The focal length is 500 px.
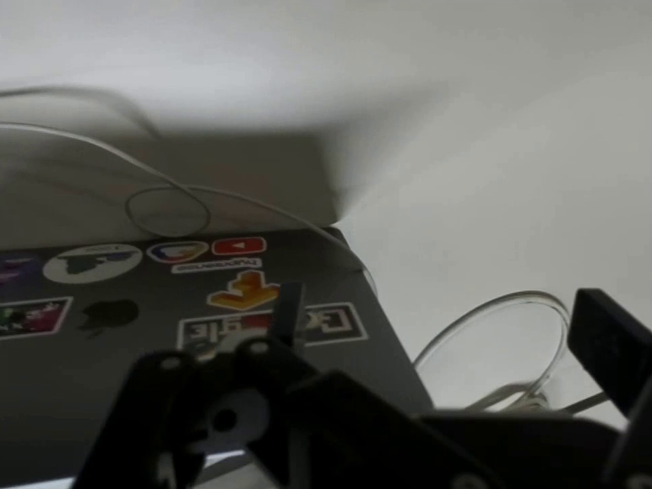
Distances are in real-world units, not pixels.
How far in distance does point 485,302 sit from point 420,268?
3.38 inches

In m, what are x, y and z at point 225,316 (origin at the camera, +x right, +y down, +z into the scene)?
(-0.057, 0.041, 0.286)

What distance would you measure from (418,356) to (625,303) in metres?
0.24

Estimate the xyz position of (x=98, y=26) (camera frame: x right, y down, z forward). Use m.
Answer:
(-0.141, -0.136, 0.318)

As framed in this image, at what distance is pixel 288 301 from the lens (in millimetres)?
141

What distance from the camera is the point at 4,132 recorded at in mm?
337

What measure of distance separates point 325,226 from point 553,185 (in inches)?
8.19

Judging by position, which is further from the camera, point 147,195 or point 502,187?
point 502,187

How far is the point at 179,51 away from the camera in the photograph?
1.092ft

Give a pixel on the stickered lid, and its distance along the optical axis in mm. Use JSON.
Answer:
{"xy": [46, 385], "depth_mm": 239}

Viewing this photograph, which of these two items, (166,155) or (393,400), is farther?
(166,155)

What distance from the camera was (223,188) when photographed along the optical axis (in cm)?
38.1

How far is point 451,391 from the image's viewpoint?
1.752 feet

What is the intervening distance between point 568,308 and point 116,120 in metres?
0.46

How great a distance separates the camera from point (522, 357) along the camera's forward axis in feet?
1.74

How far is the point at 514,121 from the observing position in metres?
0.40

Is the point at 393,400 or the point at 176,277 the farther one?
the point at 176,277

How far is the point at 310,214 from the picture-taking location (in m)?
0.41
